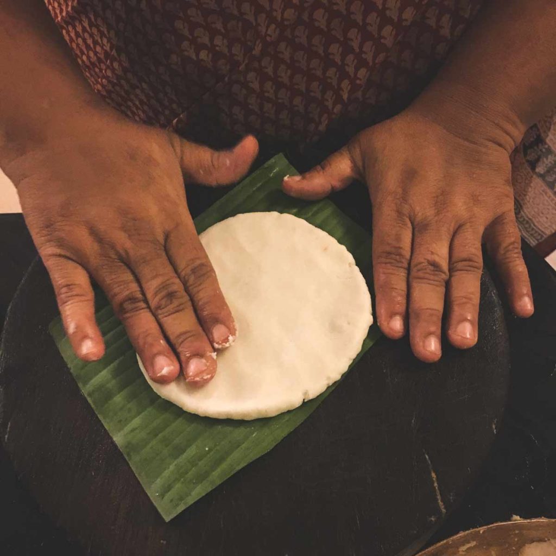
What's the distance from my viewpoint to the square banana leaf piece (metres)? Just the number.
0.423
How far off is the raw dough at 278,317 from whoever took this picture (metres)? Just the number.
0.442
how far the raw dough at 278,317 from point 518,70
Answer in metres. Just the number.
0.243
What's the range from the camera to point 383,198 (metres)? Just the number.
0.468
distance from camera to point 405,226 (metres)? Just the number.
0.459
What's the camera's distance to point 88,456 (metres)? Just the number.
0.429
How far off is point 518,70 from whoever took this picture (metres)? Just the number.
0.467
